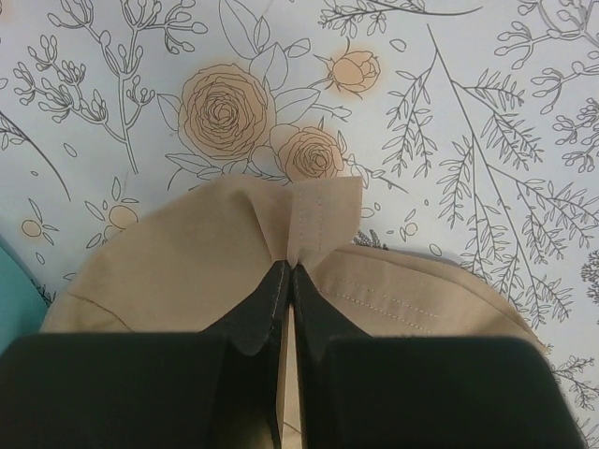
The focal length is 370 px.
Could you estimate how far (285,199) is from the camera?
0.156 meters

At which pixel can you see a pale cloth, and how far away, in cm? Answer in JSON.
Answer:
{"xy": [187, 262], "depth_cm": 17.1}

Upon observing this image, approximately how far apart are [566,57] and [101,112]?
0.194m

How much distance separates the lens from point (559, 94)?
153 mm

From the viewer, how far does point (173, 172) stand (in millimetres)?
159

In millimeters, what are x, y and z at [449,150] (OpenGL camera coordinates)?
(69, 34, -159)

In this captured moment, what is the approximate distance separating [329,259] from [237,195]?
0.169ft

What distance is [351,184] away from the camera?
0.159 m

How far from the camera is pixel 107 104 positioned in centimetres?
15.0

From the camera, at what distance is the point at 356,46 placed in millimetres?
147

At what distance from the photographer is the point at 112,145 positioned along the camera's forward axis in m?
0.155

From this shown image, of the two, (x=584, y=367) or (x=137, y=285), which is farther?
(x=584, y=367)

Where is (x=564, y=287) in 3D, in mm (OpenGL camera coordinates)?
(135, -30, -180)

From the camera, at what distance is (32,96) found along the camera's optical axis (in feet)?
0.489

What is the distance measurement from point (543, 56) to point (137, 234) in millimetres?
189

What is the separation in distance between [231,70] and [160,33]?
31 millimetres

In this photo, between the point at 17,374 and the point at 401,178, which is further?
the point at 401,178

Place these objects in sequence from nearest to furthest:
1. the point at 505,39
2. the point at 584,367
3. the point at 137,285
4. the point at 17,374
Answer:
the point at 17,374, the point at 505,39, the point at 137,285, the point at 584,367
